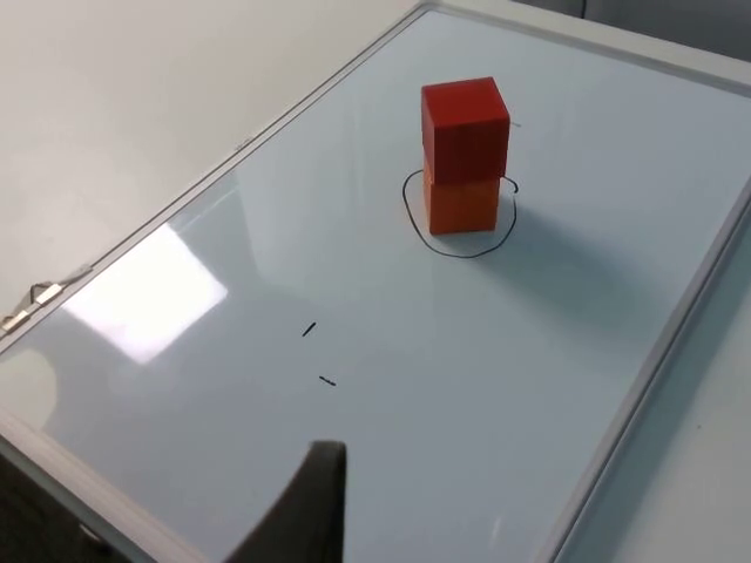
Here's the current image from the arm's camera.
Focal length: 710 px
How wide is the red cube at (465, 114) from the gripper's point of view in mm? No need to be exact.
~59 millimetres.
What's the camera's distance to the red cube at (465, 114) in mm? No need to be exact.
~464 millimetres.
